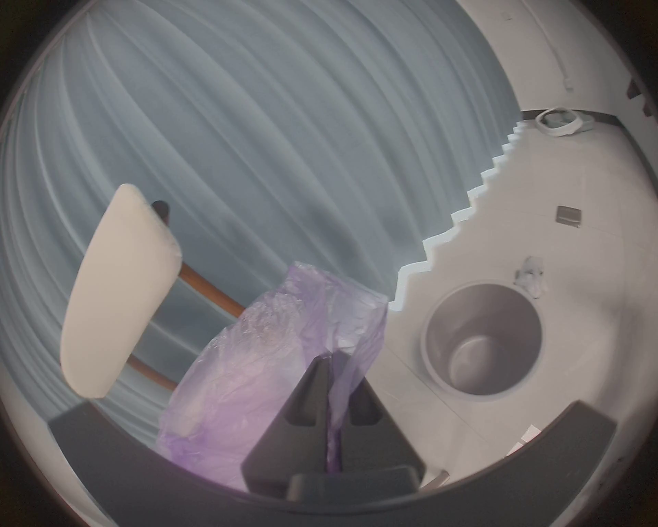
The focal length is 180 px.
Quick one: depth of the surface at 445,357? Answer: around 369 millimetres
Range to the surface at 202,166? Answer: around 337 millimetres
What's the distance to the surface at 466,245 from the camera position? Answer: around 630 millimetres
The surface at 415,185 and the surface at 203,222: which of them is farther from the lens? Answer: the surface at 415,185
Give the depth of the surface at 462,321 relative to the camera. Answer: around 367 millimetres
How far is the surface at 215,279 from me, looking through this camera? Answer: around 430 millimetres
